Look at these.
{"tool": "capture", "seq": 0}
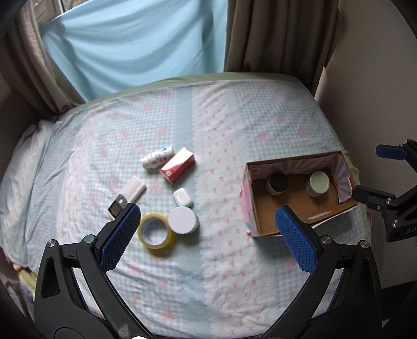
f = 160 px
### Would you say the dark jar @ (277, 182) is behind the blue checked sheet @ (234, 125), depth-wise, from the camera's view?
No

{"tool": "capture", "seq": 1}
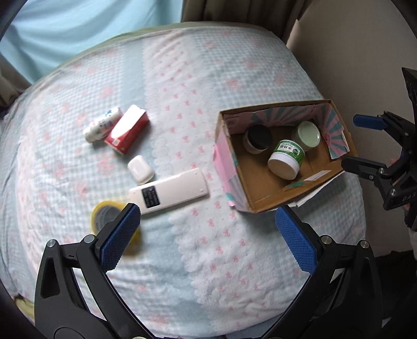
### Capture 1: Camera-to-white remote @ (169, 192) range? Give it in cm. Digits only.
30.4

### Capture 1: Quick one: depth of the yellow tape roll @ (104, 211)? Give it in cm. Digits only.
26.7

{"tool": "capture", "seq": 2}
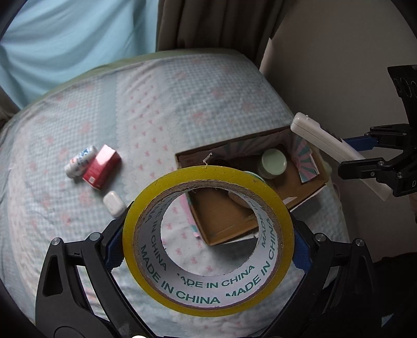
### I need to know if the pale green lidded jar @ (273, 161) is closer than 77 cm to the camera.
Yes

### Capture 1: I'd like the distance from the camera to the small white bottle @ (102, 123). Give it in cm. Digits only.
29.8

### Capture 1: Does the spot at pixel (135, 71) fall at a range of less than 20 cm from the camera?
No

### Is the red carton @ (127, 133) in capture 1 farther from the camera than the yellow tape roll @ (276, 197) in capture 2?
Yes

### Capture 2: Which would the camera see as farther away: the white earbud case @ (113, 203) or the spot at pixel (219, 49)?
spot at pixel (219, 49)

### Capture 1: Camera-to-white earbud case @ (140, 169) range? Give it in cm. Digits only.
30.5

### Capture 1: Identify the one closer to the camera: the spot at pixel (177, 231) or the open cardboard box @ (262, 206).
open cardboard box @ (262, 206)

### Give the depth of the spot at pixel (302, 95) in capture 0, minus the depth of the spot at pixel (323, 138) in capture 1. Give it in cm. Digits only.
25.3

